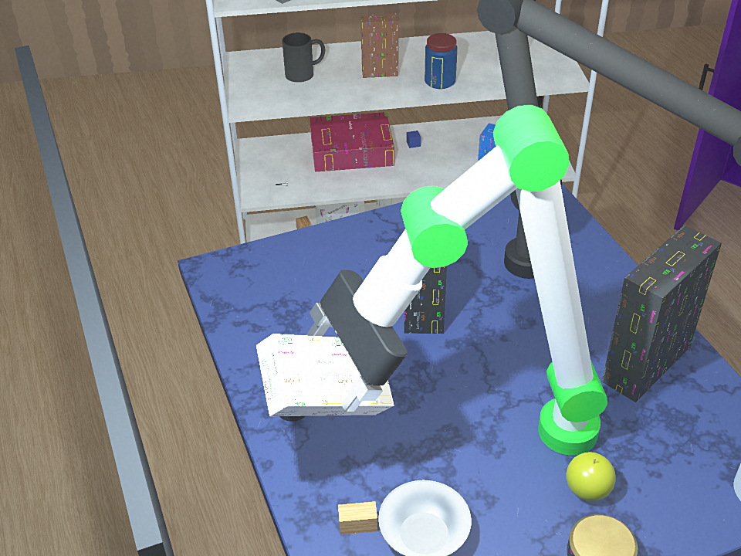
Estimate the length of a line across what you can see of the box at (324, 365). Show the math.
Real size ≈ 9.9 cm
Edge pixels: (324, 337), (324, 415)
Size in the image = 415 - 337 = 78 px
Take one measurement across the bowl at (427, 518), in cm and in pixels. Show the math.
Real size ≈ 11.9 cm
Edge pixels: (378, 518), (470, 518)
Size in the image = 470 - 378 = 92 px
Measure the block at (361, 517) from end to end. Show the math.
Real size ≈ 4.9 cm
Edge pixels: (339, 519), (376, 516)
Size in the image = sqrt((376 - 339)^2 + (519 - 516)^2) = 37 px
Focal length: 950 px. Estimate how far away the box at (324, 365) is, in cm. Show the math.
Distance = focal length * real size / size in the image = 950 * 9.9 / 78 = 120.6 cm
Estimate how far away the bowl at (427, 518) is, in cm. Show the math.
Distance = focal length * real size / size in the image = 950 * 11.9 / 92 = 122.9 cm
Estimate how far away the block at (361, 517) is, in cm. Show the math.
Distance = focal length * real size / size in the image = 950 * 4.9 / 37 = 125.8 cm
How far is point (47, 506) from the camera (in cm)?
205.7
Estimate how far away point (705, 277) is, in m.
1.373
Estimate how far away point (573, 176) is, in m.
2.448
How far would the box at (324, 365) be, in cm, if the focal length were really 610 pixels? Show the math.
Distance = focal length * real size / size in the image = 610 * 9.9 / 78 = 77.4 cm
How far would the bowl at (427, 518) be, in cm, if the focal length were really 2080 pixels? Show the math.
Distance = focal length * real size / size in the image = 2080 * 11.9 / 92 = 269.0 cm
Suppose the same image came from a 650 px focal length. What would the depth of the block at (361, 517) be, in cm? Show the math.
Distance = focal length * real size / size in the image = 650 * 4.9 / 37 = 86.1 cm
